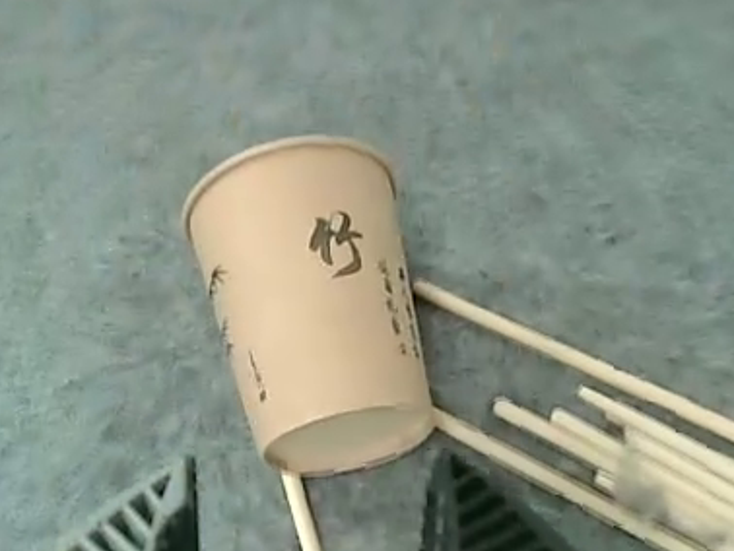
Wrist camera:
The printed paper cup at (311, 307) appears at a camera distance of 248 millimeters.
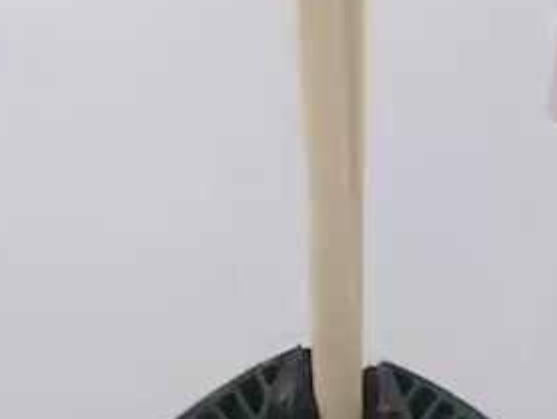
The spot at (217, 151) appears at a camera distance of 479 millimeters.
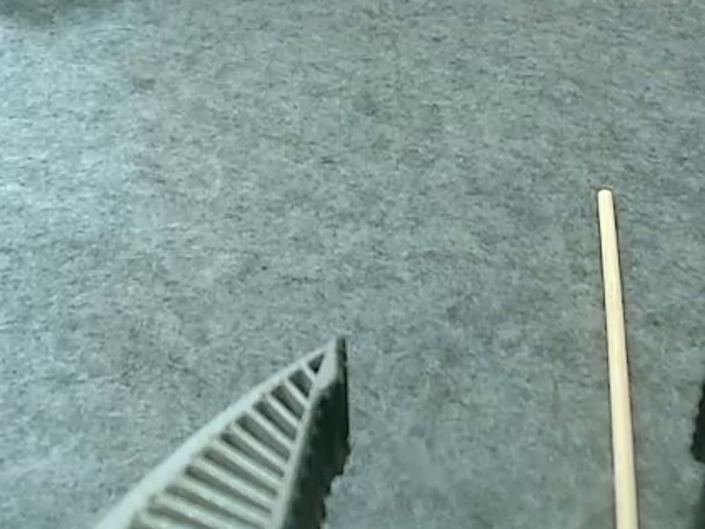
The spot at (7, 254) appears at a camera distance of 256 millimeters.
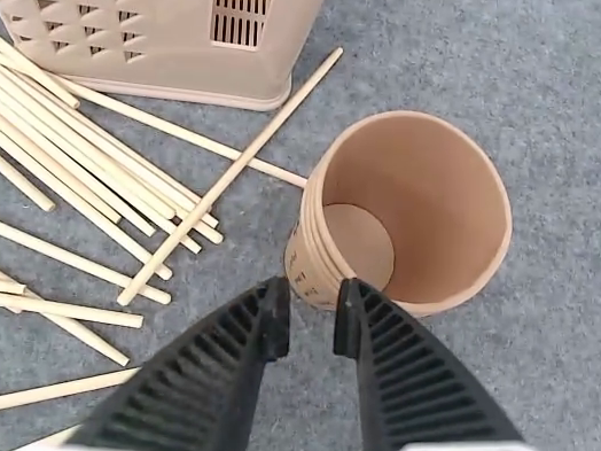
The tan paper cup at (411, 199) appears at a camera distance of 243 millimeters.
